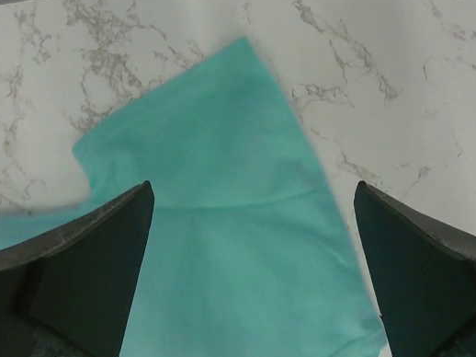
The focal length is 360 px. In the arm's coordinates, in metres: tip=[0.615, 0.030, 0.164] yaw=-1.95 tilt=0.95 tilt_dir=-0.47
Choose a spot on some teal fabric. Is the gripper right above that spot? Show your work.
Teal fabric: pixel (250, 278)
Spot straight below the gripper: (233, 184)
Error right in the image ≈ 0.014 m
Error up in the image ≈ -0.075 m
Image right, in the arm's axes = (cos(yaw), sin(yaw)) = (cos(-1.95), sin(-1.95)) = (-0.370, -0.929)
Image up, in the arm's axes = (-sin(yaw), cos(yaw)) = (0.929, -0.370)
Move = error right * image right + error up * image up = 0.014 * (-0.370, -0.929) + (-0.075) * (0.929, -0.370) = (-0.075, 0.015) m
Target = tip + move = (0.615, 0.030) + (-0.075, 0.015) = (0.540, 0.045) m
Length of the move = sqrt((-0.075)^2 + 0.015^2) = 0.076 m
Lined up (within 0.02 m)? 0.076 >= 0.02, so no
